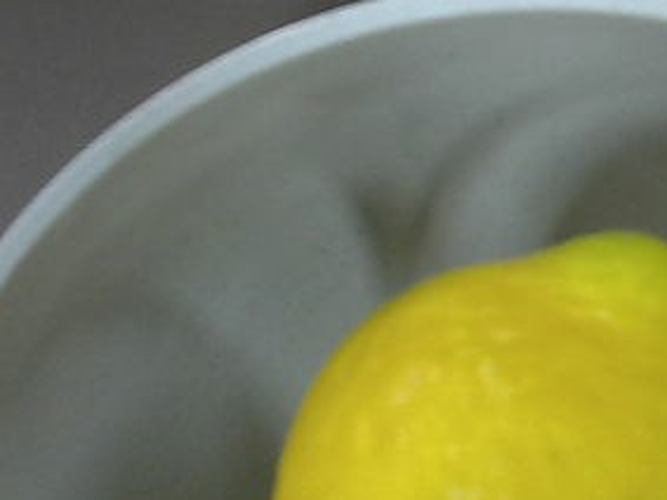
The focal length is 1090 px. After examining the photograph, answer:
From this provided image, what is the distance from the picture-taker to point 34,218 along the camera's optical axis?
12.1 centimetres

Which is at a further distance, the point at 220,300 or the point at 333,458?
the point at 220,300

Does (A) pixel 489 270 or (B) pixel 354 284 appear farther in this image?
(B) pixel 354 284

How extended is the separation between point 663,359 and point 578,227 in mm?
50

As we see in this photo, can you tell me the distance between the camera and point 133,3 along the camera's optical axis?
0.189m

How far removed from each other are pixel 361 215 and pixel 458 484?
0.193 feet

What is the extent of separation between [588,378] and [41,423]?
71 millimetres

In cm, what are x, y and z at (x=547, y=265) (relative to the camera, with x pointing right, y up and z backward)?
(2.7, -0.2, -13.6)

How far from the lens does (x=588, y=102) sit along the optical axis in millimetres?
147

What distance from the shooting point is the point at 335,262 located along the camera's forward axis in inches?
6.94

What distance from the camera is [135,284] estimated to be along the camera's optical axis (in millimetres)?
148

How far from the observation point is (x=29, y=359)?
139mm

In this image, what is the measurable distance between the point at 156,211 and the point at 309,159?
24 mm

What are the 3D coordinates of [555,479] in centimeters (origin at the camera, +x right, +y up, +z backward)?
(2.5, -2.6, -12.1)

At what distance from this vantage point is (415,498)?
12.2 centimetres

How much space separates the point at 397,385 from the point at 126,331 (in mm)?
43

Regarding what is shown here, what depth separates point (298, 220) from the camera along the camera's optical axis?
16.5 cm

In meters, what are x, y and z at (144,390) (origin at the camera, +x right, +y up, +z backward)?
(-0.027, -0.020, -0.163)

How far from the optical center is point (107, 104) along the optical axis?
194 mm
